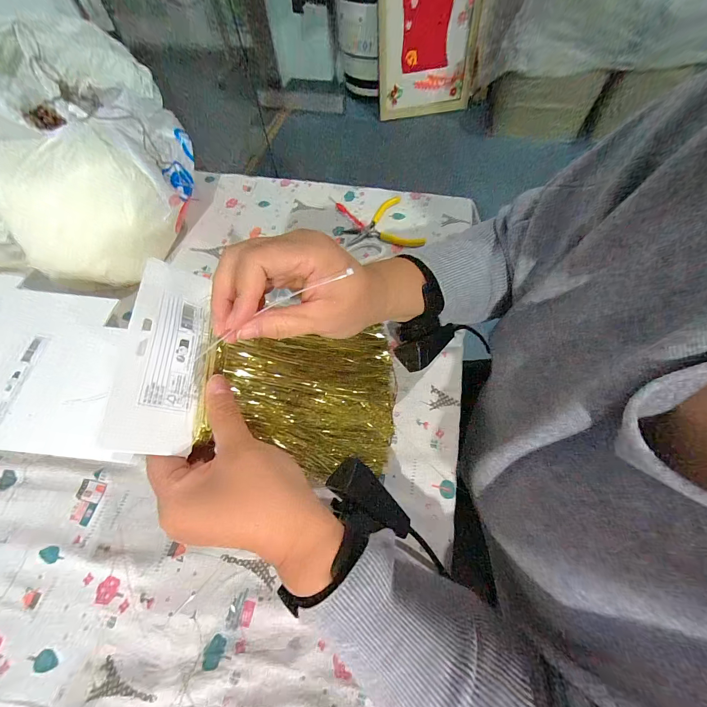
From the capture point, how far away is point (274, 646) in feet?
0.821

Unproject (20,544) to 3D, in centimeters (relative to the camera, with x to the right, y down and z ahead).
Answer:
(-30.6, 17.6, 29.1)

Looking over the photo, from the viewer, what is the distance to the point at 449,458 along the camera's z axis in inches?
12.20

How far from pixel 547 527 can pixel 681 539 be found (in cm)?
7.1

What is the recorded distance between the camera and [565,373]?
0.779 ft

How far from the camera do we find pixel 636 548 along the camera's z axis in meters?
0.173

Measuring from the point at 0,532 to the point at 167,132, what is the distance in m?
0.481

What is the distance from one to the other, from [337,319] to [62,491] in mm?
334

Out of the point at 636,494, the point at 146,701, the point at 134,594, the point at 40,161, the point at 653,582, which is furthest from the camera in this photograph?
the point at 40,161

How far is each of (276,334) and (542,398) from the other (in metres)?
0.211

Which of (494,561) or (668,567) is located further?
(494,561)

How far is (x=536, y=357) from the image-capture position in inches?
10.45

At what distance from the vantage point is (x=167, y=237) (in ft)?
1.355

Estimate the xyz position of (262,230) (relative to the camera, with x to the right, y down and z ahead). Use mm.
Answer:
(-137, -186, 478)

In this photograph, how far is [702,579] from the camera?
0.145m

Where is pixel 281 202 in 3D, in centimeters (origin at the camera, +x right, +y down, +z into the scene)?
(-11.4, -24.0, 50.2)

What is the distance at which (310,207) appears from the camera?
0.494 meters

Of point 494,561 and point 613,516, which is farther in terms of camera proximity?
point 494,561

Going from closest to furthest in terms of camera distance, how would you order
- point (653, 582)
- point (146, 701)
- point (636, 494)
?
point (653, 582) → point (636, 494) → point (146, 701)

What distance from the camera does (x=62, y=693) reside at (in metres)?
0.244

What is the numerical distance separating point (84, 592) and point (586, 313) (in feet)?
1.540

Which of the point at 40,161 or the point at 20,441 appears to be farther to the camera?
the point at 40,161

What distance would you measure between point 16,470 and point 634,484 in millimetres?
538
